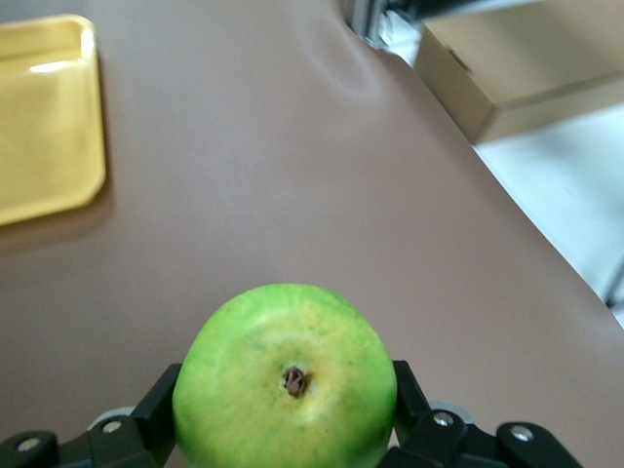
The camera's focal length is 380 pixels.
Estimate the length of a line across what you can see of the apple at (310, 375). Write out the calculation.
Real span ~ 7.0 cm
Endpoints: (179, 375), (395, 375)
Apparent span = 395 - 179 = 216 px
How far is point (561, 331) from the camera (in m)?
0.333
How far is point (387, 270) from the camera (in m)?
0.363
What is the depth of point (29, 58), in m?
0.506
